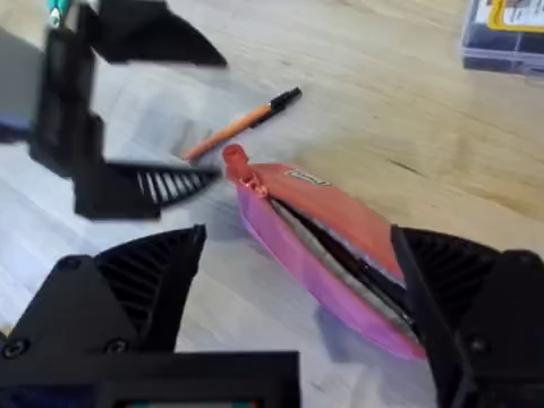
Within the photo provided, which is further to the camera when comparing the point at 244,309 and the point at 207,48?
the point at 244,309

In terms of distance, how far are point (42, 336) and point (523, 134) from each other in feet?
1.21

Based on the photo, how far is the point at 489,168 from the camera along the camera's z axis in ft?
1.14

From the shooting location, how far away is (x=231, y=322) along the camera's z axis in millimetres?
411

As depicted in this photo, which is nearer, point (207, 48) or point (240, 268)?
point (207, 48)

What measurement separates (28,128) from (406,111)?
1.013 feet

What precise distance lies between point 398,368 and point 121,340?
29.0 cm

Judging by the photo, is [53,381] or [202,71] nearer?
[53,381]

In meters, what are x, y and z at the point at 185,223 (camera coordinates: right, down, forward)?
(-0.094, 0.021, 0.457)

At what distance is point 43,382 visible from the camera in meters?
0.10

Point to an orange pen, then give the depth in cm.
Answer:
(244, 119), 44.6 cm

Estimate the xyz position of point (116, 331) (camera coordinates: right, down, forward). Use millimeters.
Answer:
(-42, 35, 116)

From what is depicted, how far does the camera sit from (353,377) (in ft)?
1.17

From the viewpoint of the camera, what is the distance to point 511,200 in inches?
13.18

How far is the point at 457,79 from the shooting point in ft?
1.23

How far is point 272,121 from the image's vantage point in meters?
0.44

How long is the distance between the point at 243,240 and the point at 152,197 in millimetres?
140

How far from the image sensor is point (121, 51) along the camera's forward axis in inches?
12.79
